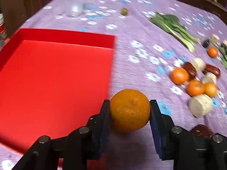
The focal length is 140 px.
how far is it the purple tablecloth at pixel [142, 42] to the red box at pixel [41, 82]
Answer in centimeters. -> 23.4
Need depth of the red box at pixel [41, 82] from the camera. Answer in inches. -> 7.7
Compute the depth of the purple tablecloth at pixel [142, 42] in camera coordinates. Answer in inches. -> 12.7
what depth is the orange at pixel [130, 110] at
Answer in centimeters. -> 10.0
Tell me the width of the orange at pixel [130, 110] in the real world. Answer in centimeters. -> 3.3
